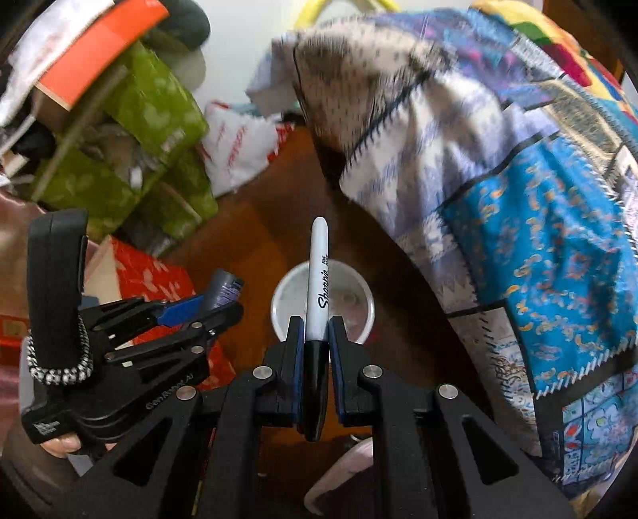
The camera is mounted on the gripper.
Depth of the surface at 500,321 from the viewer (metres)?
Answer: 0.186 m
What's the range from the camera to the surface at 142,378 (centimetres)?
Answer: 8.9 cm
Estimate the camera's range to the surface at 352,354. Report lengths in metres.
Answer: 0.089 m
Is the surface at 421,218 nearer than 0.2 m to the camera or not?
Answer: no
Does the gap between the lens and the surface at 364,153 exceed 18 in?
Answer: no
